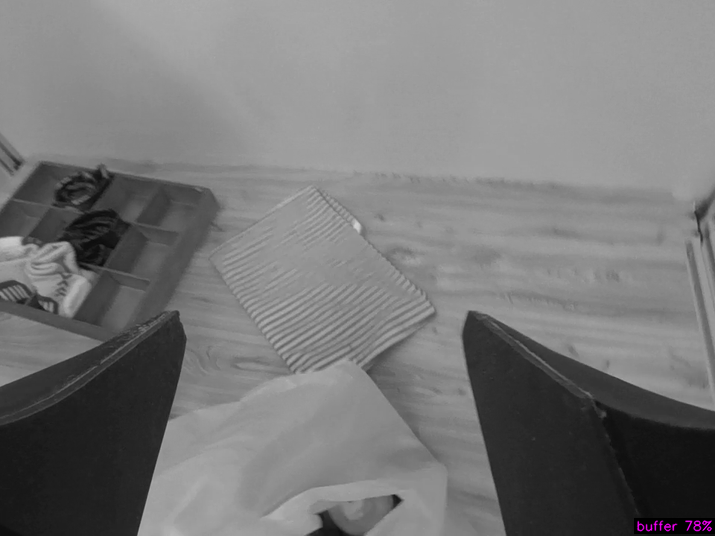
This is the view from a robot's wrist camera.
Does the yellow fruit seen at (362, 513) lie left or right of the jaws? right
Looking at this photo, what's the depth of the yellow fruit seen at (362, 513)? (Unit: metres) 0.442
